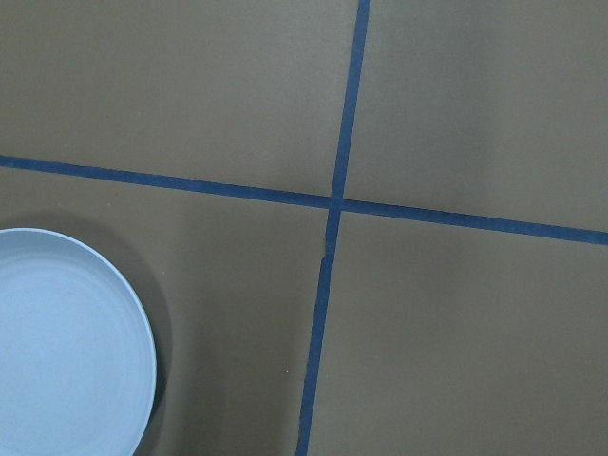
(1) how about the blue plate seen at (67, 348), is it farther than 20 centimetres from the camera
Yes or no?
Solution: yes
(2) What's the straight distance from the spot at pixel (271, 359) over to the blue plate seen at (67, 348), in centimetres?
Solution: The straight-line distance between the spot at pixel (271, 359) and the blue plate seen at (67, 348) is 17.6 centimetres.
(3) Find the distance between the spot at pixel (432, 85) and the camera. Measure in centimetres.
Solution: The spot at pixel (432, 85) appears at a camera distance of 36.7 centimetres.
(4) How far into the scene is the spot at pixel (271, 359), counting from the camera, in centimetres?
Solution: The spot at pixel (271, 359) sits 36.4 centimetres from the camera.
